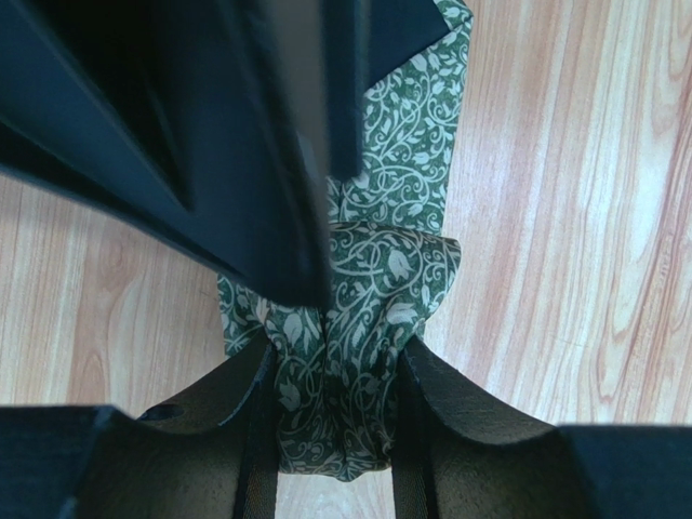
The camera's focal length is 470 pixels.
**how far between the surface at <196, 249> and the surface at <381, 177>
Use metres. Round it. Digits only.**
0.07

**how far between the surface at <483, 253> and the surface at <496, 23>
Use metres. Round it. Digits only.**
0.08

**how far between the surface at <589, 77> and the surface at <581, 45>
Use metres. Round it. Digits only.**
0.01

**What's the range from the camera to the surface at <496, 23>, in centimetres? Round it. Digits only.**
16

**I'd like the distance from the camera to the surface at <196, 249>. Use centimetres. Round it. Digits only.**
8

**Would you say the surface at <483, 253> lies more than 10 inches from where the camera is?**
no

